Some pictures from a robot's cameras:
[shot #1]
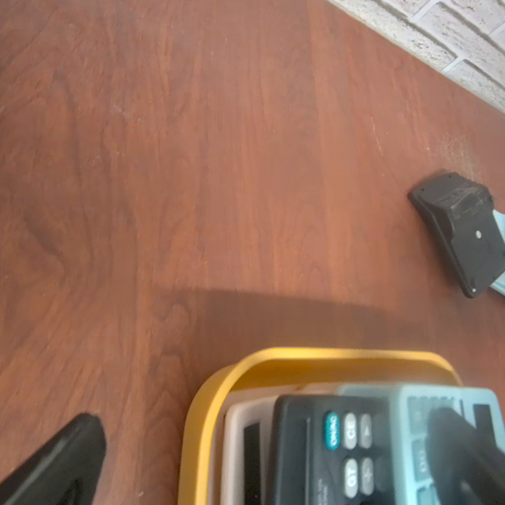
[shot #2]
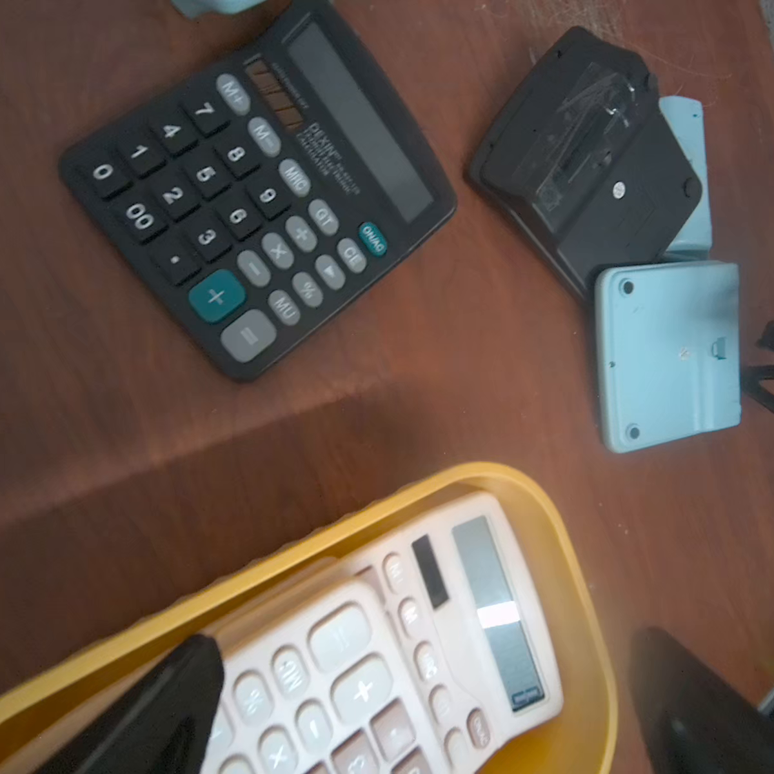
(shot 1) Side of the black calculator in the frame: right.
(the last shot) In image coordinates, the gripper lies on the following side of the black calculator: right.
